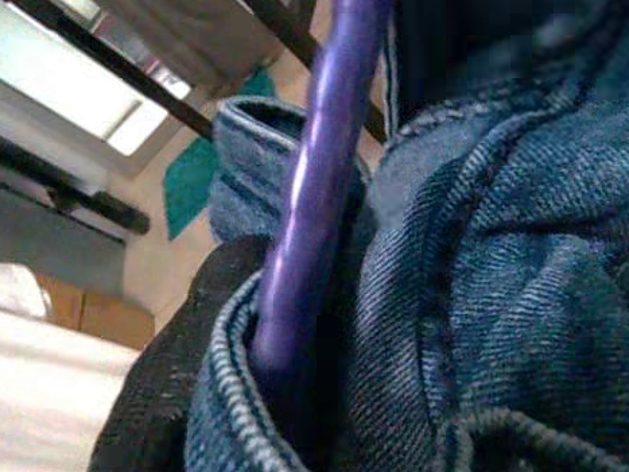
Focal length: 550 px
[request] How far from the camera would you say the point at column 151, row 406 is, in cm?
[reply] Roughly 6.3 cm.
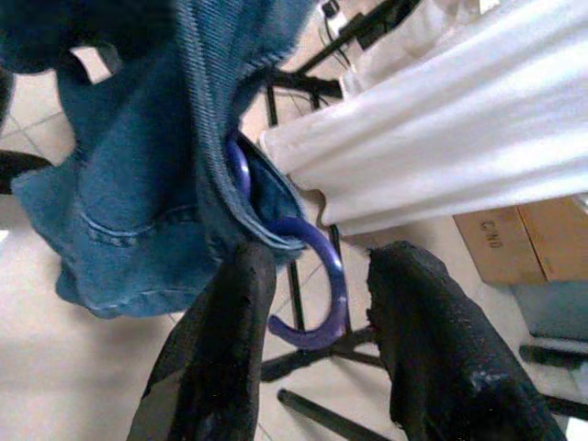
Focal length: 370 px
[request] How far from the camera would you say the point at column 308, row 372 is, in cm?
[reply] Roughly 80.3 cm.
